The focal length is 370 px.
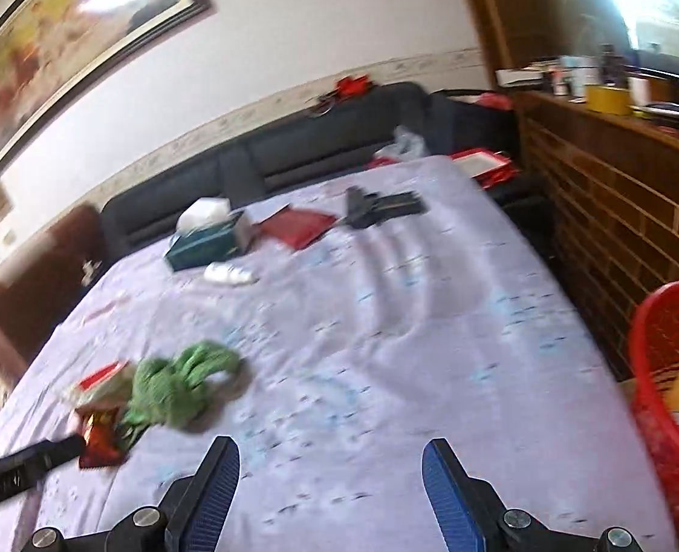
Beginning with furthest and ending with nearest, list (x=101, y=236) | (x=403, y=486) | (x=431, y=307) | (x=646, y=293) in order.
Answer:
(x=101, y=236), (x=646, y=293), (x=431, y=307), (x=403, y=486)

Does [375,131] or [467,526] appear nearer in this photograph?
[467,526]

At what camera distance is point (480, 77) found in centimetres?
156.2

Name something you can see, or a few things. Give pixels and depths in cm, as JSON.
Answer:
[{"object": "tissue box", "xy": [210, 238], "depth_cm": 58.8}, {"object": "green wad", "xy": [182, 384], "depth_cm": 29.9}]

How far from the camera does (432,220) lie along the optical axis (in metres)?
0.498

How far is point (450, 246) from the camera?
428mm

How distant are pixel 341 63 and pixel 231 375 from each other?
5.543 feet

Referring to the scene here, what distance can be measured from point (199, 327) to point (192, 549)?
41.5 cm

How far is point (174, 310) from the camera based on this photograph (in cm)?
51.9

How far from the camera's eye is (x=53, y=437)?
34.6 cm

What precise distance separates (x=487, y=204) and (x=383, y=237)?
16.1 centimetres

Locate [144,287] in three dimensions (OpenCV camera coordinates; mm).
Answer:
(-369, 10, 640)

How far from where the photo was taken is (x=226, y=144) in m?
1.674

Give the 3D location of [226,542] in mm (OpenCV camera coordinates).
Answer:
(-78, 178, 197)

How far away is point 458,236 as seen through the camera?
440 mm

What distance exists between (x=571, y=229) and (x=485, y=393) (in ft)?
2.846

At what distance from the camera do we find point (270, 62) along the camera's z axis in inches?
62.68

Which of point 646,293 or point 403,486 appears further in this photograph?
point 646,293
